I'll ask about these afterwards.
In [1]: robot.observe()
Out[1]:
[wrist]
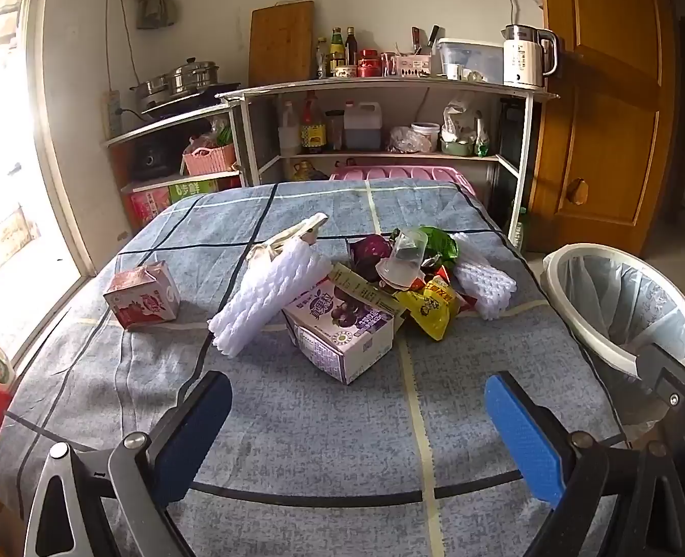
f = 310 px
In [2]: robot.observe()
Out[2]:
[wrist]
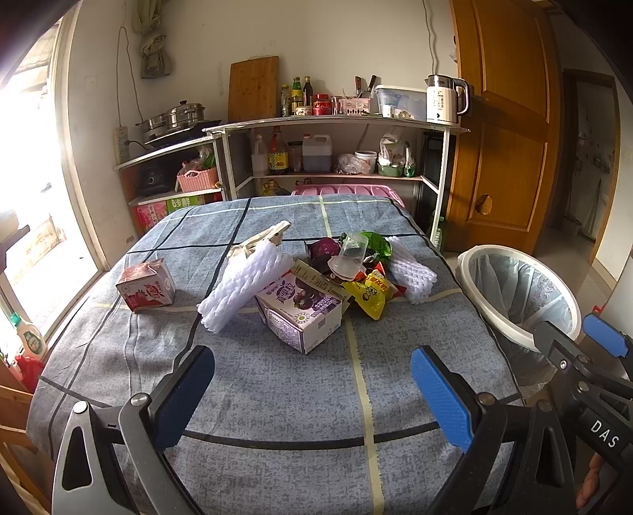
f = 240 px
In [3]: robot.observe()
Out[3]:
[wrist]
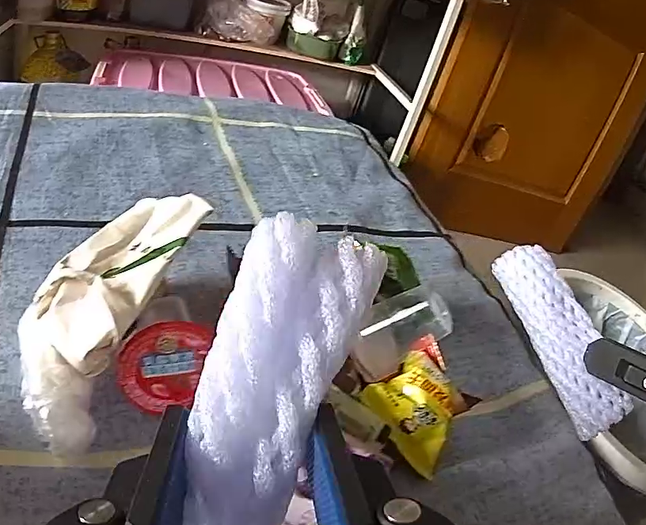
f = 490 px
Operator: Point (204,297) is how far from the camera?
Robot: ~25.8 cm.
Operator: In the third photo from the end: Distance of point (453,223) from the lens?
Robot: ~40.6 cm.
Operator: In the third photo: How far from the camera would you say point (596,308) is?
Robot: ~45.4 cm.
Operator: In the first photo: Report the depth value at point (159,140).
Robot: ~115.5 cm.
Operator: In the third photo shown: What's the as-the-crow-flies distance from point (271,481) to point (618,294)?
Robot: ~47.7 cm.
